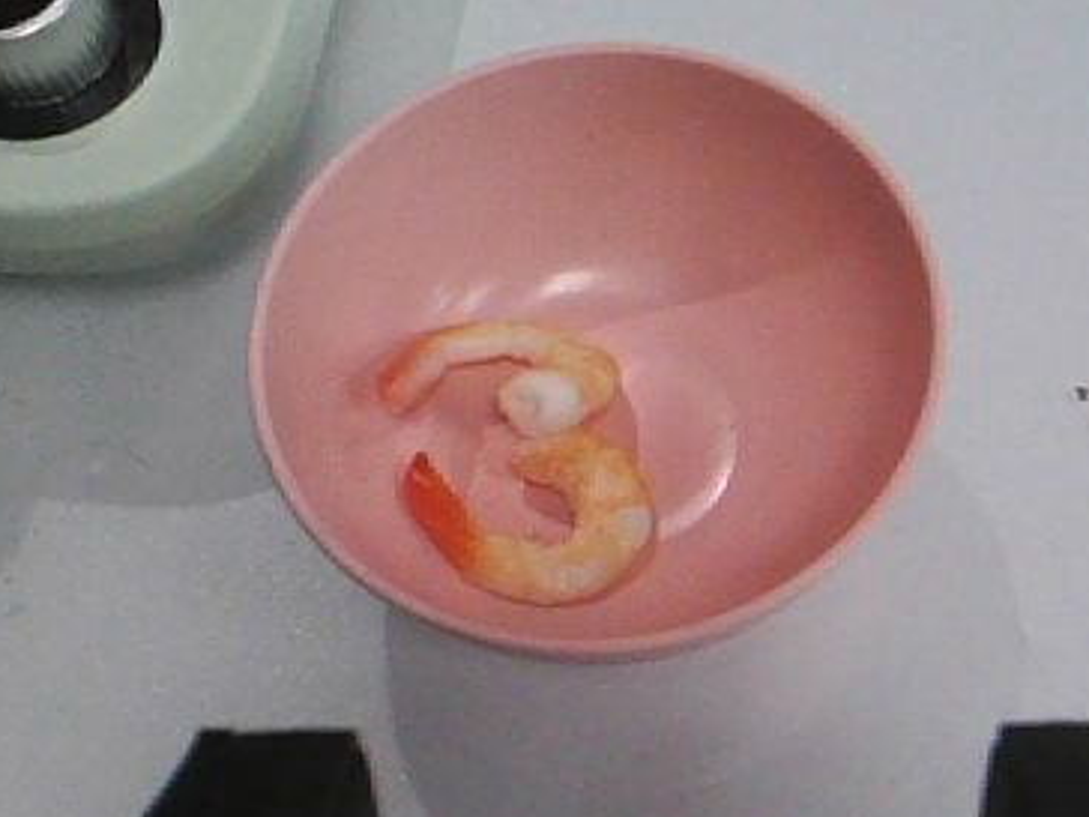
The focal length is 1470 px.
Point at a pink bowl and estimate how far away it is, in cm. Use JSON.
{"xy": [659, 202], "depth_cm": 33.6}
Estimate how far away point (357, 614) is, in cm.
32.6
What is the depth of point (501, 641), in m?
0.259
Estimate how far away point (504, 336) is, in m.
0.325
